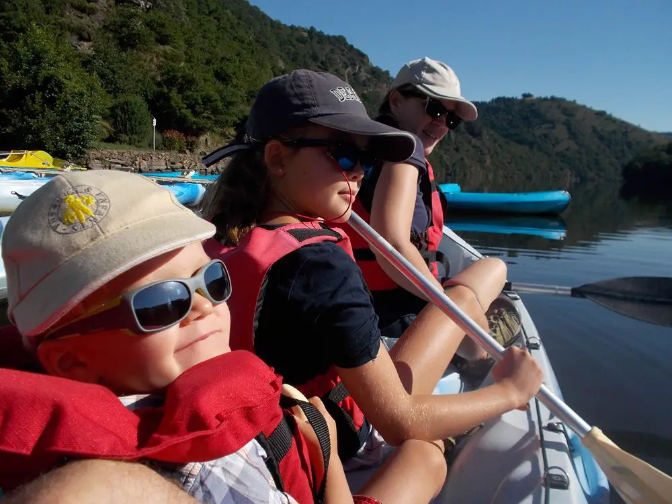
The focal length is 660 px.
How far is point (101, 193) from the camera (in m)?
0.771
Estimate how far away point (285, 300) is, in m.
0.974
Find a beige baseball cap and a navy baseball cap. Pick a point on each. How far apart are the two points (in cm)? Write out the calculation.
Beige baseball cap: pixel (435, 84), depth ≈ 167.7 cm
Navy baseball cap: pixel (316, 109), depth ≈ 106.8 cm
Difference in the image plane ≈ 34.5 cm
Depth difference = 167.7 − 106.8 = 60.9 cm
Straight-line distance = √(difference in the image plane² + depth difference²) = √(34.5² + 60.9²) = 70.0 cm
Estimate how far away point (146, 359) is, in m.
0.776
